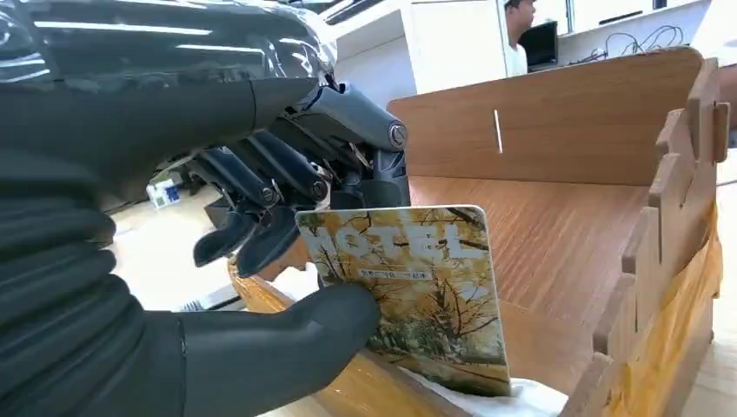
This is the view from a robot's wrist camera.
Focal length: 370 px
The spot at pixel <635, 151> lies at roughly 17.0cm from the camera.
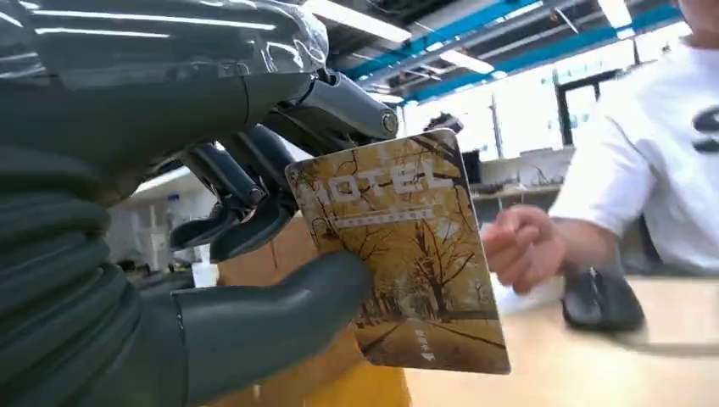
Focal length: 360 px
The spot at pixel <560, 166> lies at roughly 221.5cm from the camera.
